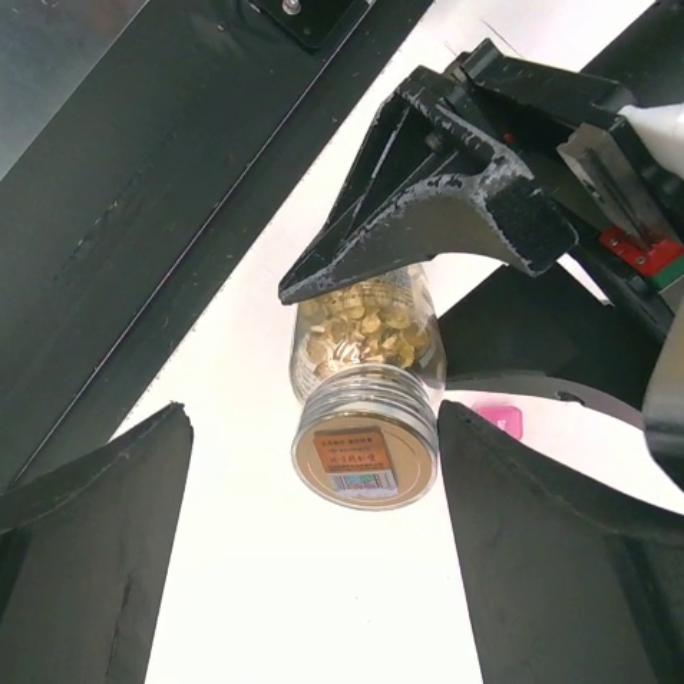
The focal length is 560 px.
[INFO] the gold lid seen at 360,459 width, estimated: 3.9 cm.
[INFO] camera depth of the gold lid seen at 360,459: 15.2 cm.
